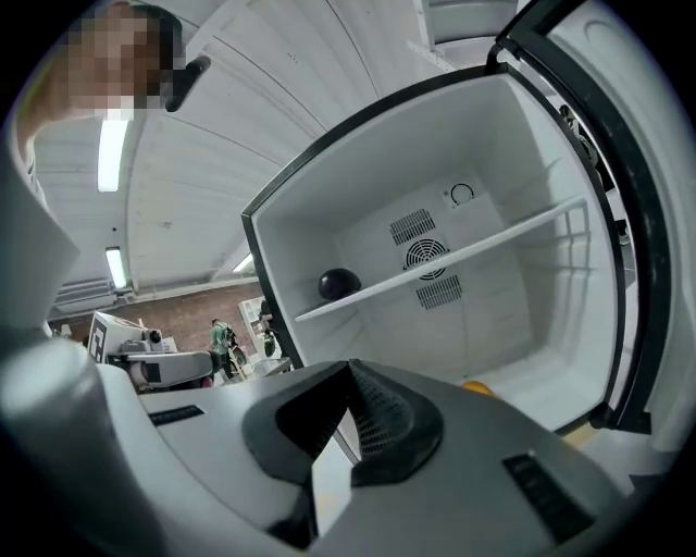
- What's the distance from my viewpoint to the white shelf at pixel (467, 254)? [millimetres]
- 124mm
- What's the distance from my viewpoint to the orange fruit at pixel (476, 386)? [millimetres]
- 176mm
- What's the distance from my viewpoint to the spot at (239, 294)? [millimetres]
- 4225mm
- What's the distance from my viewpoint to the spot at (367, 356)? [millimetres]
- 319mm
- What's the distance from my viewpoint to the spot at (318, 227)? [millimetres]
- 316mm
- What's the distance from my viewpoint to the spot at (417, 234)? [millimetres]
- 311mm
